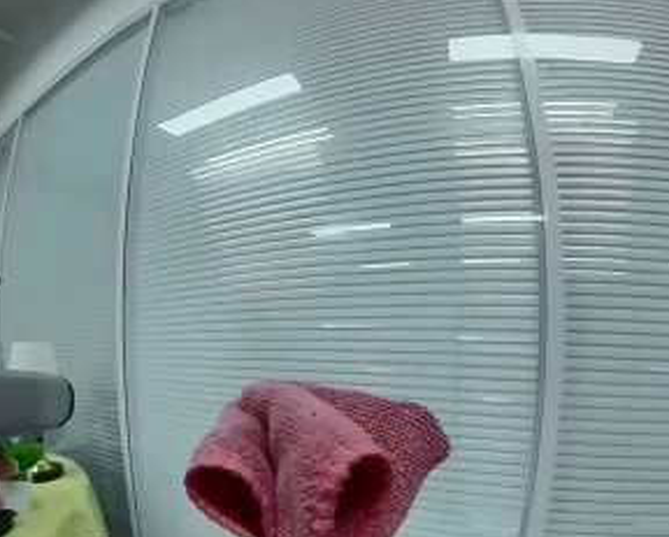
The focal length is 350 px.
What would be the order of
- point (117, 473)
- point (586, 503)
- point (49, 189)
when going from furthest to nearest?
1. point (49, 189)
2. point (117, 473)
3. point (586, 503)

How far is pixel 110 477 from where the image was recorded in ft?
3.189

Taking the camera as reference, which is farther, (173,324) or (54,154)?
(54,154)

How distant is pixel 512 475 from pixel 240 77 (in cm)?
127.4

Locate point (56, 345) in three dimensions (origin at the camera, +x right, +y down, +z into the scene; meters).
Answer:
(-1.144, 0.257, 1.187)

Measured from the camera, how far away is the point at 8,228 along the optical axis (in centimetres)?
154.0

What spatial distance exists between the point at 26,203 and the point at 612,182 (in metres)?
2.279

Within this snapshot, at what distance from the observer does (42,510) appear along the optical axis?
52.7 centimetres

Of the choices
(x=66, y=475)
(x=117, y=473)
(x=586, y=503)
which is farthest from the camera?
(x=117, y=473)

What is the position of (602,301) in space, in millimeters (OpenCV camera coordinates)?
(543, 39, 625)

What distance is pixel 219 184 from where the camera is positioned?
39.01 inches

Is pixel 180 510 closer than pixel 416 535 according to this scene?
No

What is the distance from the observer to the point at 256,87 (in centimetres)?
100.7

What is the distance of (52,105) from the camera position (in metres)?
1.535

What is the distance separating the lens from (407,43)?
869 millimetres

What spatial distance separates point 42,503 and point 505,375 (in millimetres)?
1111

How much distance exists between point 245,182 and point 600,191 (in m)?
0.848

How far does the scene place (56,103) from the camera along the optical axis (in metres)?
1.515

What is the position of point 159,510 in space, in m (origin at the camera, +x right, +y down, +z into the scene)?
(-0.580, 0.760, 0.879)

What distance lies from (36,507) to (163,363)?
0.529m

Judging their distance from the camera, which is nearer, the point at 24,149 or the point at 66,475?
the point at 66,475

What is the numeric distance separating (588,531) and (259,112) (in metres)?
1.319

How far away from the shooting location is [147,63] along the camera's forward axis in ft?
4.050
